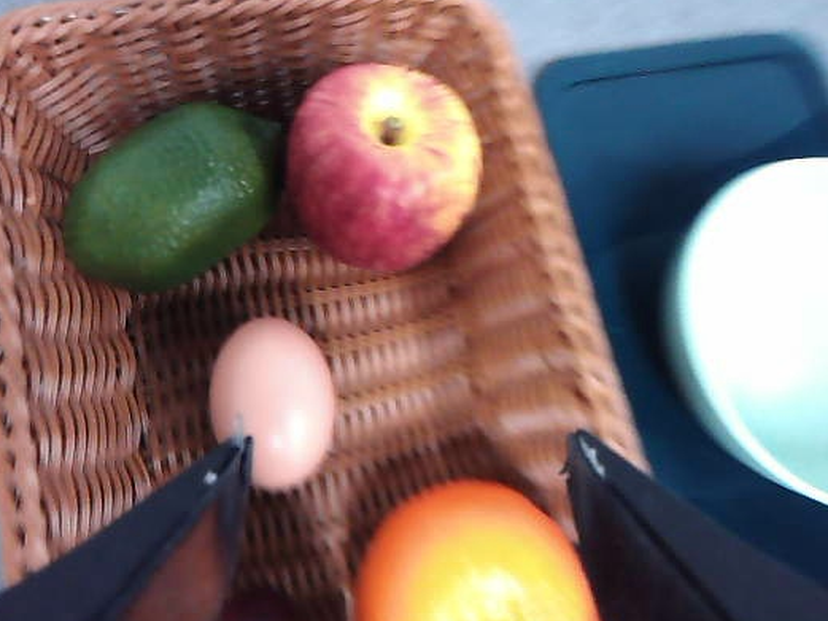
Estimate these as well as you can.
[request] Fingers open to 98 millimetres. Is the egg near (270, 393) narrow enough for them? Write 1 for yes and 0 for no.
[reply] 1
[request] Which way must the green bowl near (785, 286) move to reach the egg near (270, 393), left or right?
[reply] left
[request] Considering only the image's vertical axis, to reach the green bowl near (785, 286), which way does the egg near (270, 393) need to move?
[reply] up
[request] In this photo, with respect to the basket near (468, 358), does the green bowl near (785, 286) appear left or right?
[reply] right
